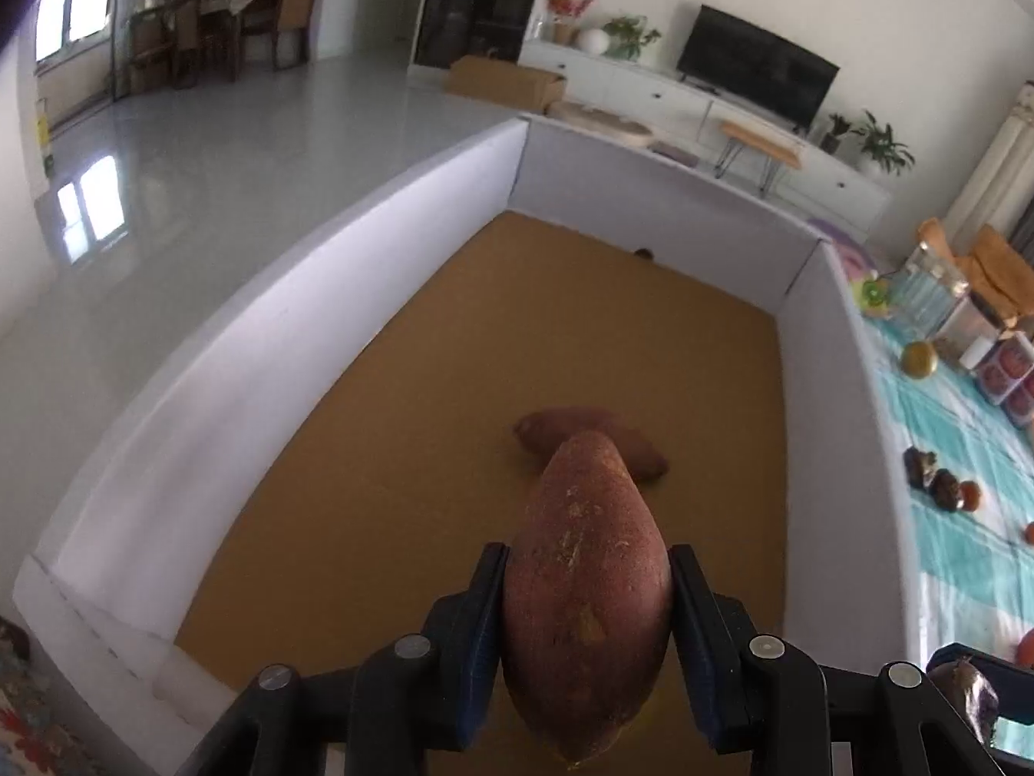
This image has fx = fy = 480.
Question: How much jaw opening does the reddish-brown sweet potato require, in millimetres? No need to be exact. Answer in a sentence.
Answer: The estimated width of the reddish-brown sweet potato is 34 mm.

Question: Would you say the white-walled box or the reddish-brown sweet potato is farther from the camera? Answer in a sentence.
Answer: Between the white-walled box and the reddish-brown sweet potato, the more distant from the lens is the white-walled box.

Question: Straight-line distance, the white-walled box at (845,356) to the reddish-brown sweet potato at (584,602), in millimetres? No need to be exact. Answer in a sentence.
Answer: The real-world distance between the white-walled box and the reddish-brown sweet potato is approximately 259 mm.

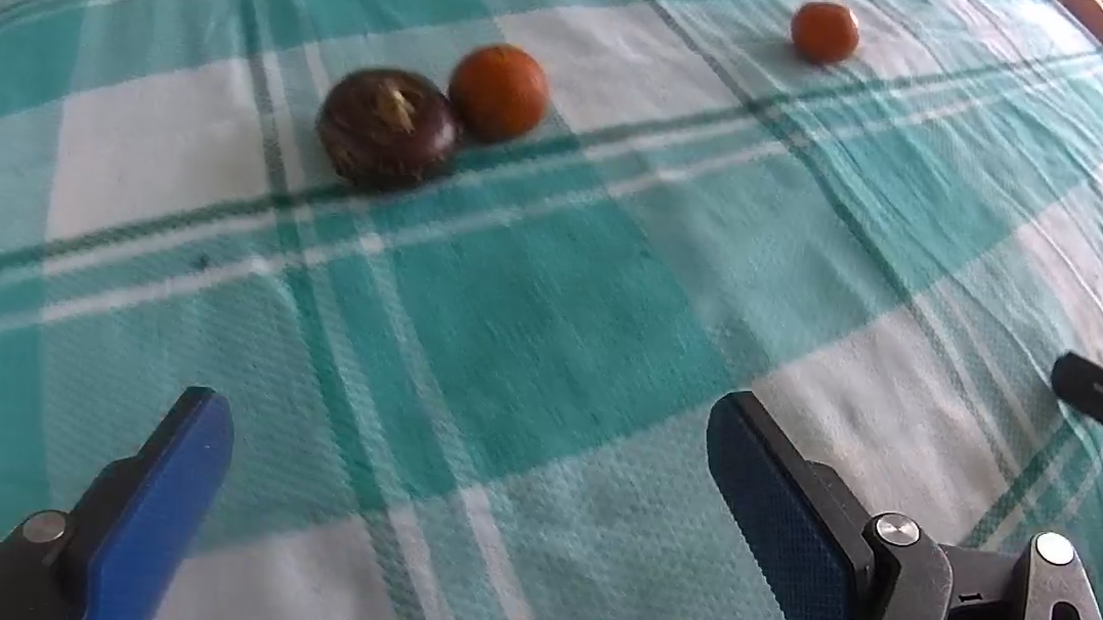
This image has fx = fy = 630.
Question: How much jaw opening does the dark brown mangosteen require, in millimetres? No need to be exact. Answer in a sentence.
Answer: The estimated width of the dark brown mangosteen is 40 mm.

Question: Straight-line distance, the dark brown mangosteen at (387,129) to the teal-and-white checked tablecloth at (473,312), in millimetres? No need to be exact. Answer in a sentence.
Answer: The real-world distance between the dark brown mangosteen and the teal-and-white checked tablecloth is approximately 57 mm.

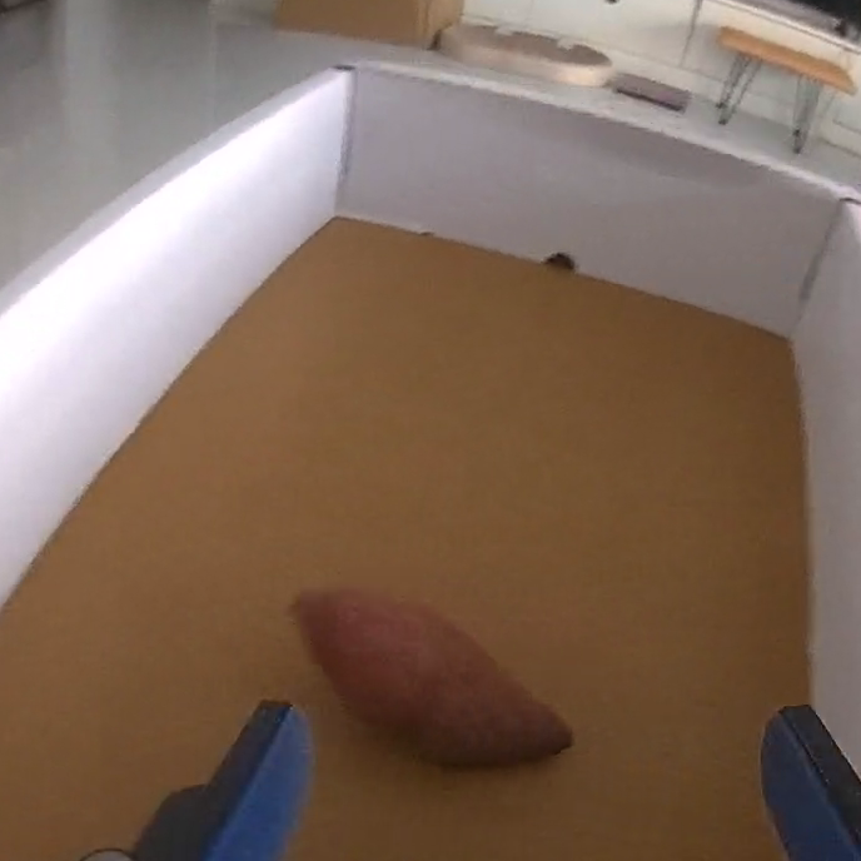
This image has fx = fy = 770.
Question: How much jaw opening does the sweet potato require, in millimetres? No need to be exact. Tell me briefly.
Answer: The estimated width of the sweet potato is 38 mm.

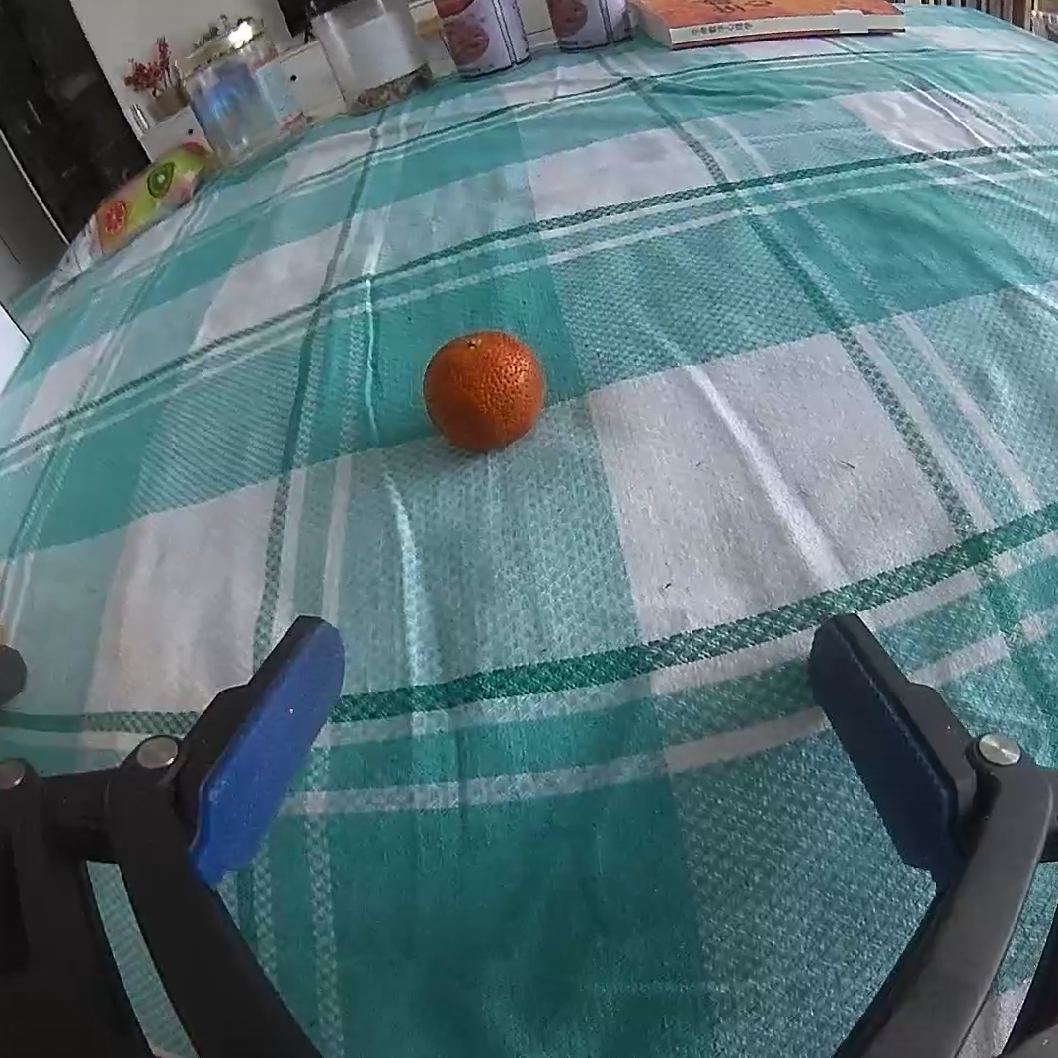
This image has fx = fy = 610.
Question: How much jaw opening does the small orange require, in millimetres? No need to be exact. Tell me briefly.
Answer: The estimated width of the small orange is 32 mm.

